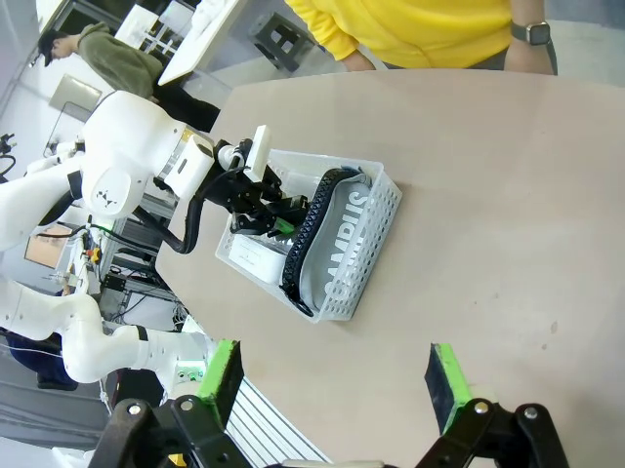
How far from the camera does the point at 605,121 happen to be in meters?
0.30

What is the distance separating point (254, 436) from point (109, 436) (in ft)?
2.49

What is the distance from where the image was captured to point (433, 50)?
1.662ft

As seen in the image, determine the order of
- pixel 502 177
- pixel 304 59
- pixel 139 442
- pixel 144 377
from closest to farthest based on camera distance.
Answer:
1. pixel 139 442
2. pixel 502 177
3. pixel 144 377
4. pixel 304 59

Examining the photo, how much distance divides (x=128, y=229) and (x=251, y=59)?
205.9cm

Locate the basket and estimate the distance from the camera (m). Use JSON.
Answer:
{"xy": [375, 224], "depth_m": 0.452}

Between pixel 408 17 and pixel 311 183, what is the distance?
0.32 meters

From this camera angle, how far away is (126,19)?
3.61 metres

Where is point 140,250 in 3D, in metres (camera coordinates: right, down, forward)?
(-1.114, 0.052, 2.088)

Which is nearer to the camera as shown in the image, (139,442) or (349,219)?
(139,442)

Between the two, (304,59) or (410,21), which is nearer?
(410,21)

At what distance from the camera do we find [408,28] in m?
0.47

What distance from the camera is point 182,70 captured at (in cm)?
156.4

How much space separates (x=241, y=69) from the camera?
3.17 m

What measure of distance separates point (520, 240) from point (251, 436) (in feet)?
2.29

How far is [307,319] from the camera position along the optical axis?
0.53m

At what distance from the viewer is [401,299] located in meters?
0.43

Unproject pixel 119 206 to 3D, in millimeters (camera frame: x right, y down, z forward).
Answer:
(-270, -50, 441)
